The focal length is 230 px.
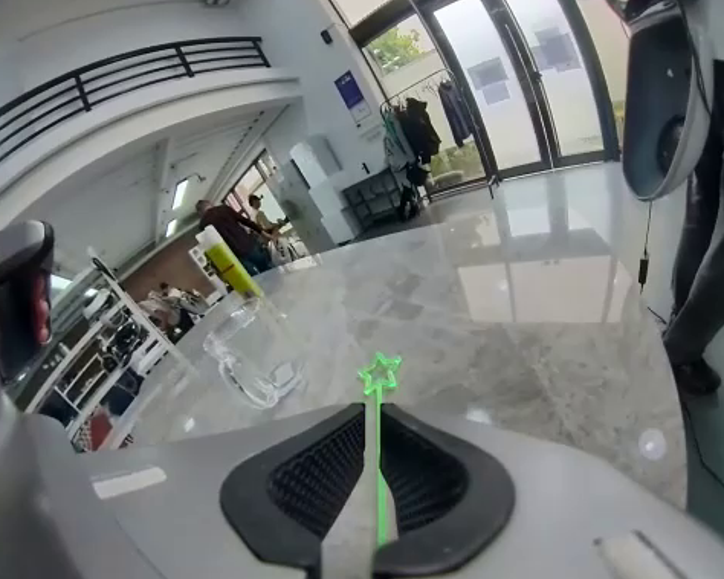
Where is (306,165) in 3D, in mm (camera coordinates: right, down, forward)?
(-848, -1859, 3204)

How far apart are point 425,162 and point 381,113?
0.90m

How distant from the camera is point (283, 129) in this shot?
3358 millimetres

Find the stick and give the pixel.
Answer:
(378, 449)

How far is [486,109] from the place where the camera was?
7.051 ft

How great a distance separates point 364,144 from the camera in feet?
9.62

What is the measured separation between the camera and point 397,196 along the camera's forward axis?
3092mm

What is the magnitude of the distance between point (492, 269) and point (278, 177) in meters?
4.14

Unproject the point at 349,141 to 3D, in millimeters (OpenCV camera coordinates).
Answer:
(-202, -2134, 3002)

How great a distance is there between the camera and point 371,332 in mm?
268

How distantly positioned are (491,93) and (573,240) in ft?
10.29

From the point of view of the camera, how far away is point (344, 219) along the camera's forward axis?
3402 millimetres

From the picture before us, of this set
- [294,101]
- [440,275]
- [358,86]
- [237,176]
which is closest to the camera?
[440,275]

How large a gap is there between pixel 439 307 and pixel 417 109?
9.697 ft

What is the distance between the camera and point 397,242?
464 millimetres

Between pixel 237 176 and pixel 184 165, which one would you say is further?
pixel 237 176

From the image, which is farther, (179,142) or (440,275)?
(179,142)

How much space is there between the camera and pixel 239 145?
3.90 m

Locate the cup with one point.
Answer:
[246,358]
